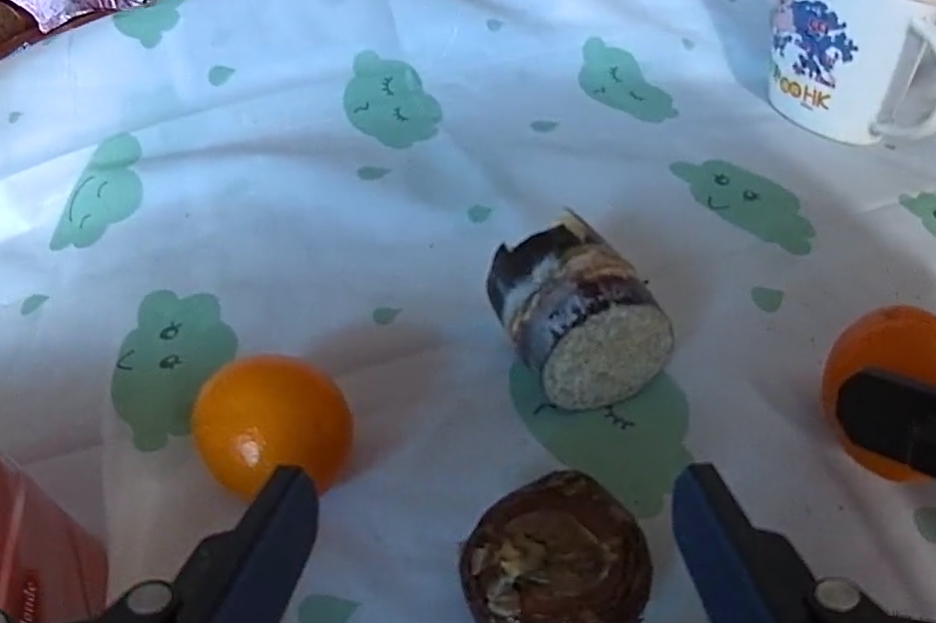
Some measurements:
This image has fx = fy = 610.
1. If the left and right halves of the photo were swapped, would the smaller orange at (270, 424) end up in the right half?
yes
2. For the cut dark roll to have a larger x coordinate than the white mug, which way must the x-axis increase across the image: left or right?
left
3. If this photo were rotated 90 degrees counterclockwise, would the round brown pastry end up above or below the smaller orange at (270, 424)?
above
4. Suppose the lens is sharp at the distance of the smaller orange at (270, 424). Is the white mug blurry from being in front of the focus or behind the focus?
behind the focus
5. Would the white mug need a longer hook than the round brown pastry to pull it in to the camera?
yes
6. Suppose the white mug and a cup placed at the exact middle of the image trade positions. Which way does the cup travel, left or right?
right
